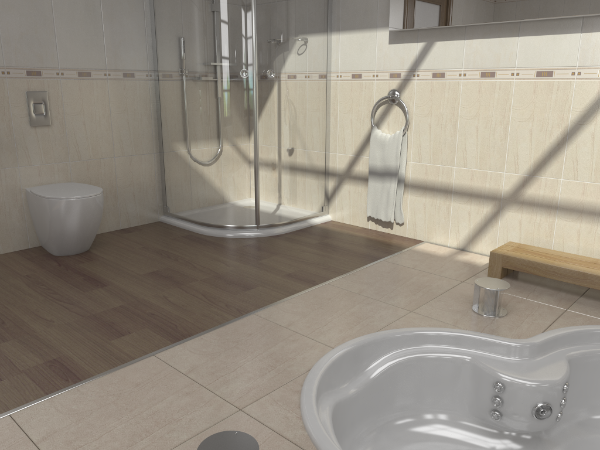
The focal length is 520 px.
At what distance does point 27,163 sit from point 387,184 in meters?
2.22

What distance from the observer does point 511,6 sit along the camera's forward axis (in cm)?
267

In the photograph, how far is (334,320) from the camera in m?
2.23

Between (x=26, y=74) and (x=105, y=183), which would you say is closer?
(x=26, y=74)

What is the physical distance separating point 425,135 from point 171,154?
173 centimetres

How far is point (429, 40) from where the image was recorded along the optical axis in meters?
3.09

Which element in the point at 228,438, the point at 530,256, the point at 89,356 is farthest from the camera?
the point at 530,256

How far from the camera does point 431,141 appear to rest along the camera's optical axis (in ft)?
10.5

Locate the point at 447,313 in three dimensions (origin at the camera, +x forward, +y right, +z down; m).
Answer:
(2.30, 0.66, 0.39)

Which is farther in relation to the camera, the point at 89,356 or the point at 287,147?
the point at 287,147

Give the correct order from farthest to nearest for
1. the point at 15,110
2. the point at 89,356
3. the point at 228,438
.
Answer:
the point at 15,110
the point at 89,356
the point at 228,438

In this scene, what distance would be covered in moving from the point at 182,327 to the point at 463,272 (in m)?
1.53

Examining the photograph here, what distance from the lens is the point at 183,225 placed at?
364 cm

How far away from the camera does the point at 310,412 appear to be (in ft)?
5.14

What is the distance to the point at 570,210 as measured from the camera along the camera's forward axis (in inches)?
108

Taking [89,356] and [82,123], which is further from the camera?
[82,123]

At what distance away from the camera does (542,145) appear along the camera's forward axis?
277cm

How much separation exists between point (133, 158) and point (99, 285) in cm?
125

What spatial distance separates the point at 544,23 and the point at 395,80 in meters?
0.91

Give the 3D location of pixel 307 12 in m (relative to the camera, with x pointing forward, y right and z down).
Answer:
(3.36, 0.05, -1.38)

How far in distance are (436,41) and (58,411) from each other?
270 cm

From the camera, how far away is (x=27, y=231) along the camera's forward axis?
317cm

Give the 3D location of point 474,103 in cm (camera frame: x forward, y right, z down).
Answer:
(298, 100, -70)
